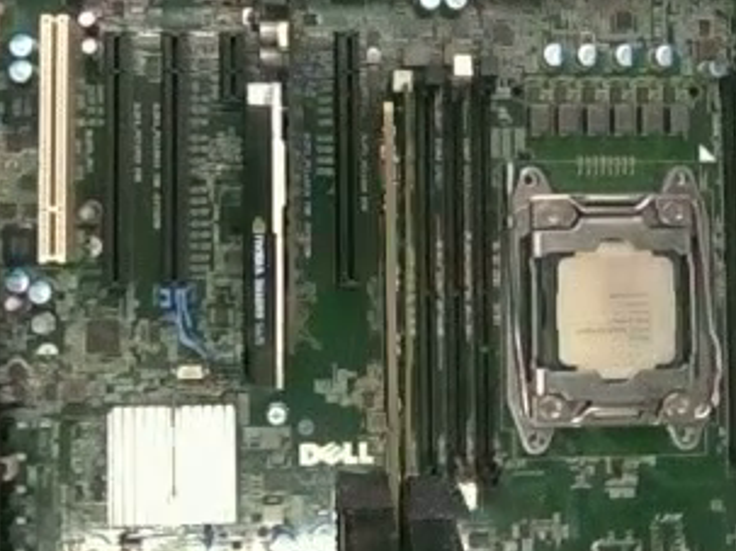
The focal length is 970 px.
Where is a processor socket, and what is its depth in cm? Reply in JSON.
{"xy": [610, 328], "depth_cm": 34.2}
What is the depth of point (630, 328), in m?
0.342
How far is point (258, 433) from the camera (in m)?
0.341
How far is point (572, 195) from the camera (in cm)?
34.6
